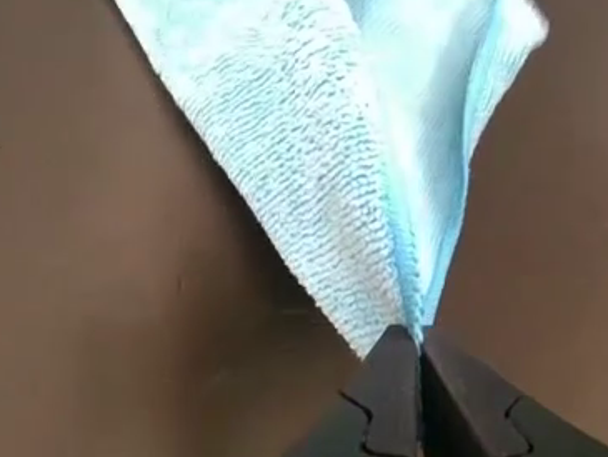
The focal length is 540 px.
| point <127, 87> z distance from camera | 7.6 inches |
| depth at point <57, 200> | 7.3 inches |
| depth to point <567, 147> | 8.6 inches |
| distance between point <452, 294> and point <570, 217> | 2.5 inches |
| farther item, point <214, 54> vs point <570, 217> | point <570, 217> |
